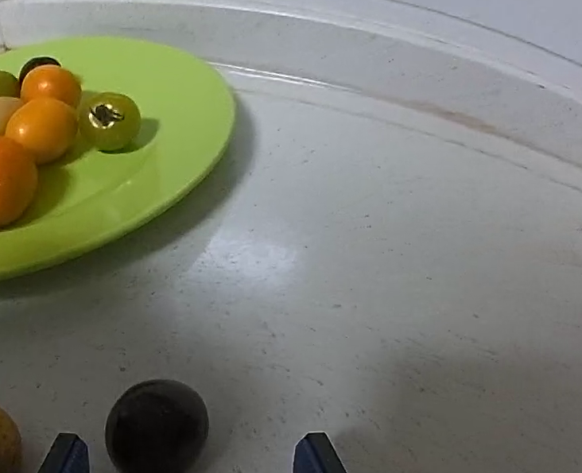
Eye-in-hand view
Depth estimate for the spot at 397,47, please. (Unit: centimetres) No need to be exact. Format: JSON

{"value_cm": 27}

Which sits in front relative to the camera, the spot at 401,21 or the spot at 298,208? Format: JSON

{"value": "spot at 298,208"}

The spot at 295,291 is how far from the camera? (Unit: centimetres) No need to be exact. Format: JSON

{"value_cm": 18}

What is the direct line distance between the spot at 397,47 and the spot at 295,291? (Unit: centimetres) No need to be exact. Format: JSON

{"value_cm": 18}

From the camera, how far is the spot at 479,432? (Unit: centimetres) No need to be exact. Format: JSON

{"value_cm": 15}

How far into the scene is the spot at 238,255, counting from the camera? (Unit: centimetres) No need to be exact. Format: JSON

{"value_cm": 19}

